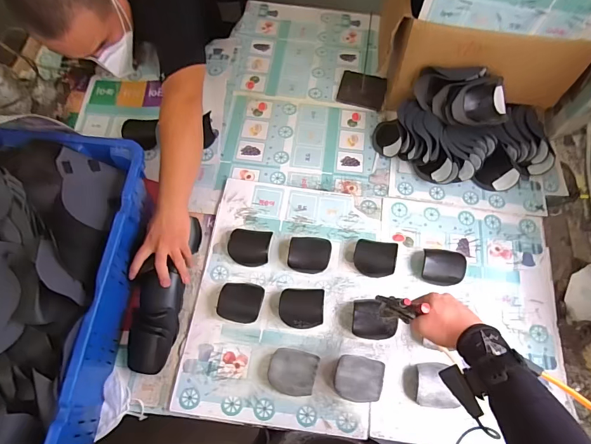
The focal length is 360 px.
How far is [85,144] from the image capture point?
0.783m

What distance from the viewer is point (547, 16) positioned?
74.1 cm

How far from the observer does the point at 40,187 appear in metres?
0.690

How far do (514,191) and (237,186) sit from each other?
0.692 m

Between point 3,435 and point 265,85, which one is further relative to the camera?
point 265,85

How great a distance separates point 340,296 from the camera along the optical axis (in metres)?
0.775

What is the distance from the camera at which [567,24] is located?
0.749 metres

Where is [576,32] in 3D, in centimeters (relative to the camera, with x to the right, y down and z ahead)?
(58.1, -38.7, 75.8)

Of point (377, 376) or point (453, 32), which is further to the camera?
point (453, 32)

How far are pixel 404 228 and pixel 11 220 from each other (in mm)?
789

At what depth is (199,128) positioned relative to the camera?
832mm

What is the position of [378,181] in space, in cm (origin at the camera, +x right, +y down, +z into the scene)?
(21.1, -9.9, 91.3)

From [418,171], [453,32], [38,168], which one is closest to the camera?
[38,168]

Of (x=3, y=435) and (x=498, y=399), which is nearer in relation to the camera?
(x=498, y=399)

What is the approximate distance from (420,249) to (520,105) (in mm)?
448

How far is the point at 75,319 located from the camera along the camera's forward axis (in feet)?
2.005

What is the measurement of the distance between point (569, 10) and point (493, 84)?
6.81 inches

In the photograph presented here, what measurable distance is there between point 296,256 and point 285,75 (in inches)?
23.30

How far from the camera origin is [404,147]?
0.901 metres

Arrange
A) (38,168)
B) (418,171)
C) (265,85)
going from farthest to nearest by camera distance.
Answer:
(265,85), (418,171), (38,168)

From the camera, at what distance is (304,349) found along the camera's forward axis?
72.2 cm

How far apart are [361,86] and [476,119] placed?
334mm

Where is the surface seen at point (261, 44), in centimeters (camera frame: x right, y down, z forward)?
(-9.9, -52.8, 114.5)
